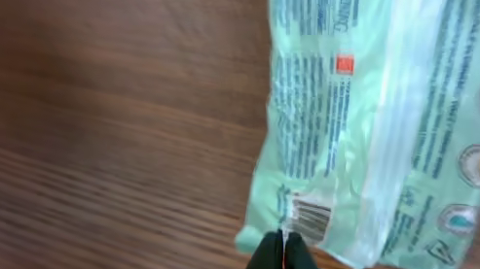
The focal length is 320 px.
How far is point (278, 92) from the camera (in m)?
0.110
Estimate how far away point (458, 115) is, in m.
0.095
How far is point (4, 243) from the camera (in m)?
0.200
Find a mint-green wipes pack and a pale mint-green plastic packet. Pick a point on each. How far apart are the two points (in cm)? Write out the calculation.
Mint-green wipes pack: pixel (401, 30), depth: about 9.0 cm
Pale mint-green plastic packet: pixel (351, 57), depth: about 9.7 cm
Gap across the image: about 1.4 cm
Depth gap = 9.7 - 9.0 = 0.7 cm
Straight-line distance = sqrt(gap across the image^2 + depth gap^2) = sqrt(1.4^2 + 0.7^2) = 1.6 cm
